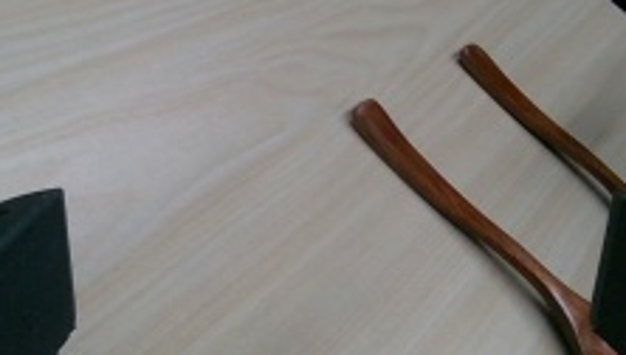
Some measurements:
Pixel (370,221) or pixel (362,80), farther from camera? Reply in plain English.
Pixel (362,80) is the more distant one.

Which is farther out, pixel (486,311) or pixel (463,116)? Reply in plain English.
Farther: pixel (463,116)

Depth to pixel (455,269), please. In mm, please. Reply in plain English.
Close to 236mm.

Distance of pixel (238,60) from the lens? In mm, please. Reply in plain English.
The depth is 252mm.

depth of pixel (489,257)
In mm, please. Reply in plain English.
The depth is 247mm.

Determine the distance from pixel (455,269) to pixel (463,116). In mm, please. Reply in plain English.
Just about 90mm.

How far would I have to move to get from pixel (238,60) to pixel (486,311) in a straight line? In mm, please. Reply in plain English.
Straight line: 138mm.

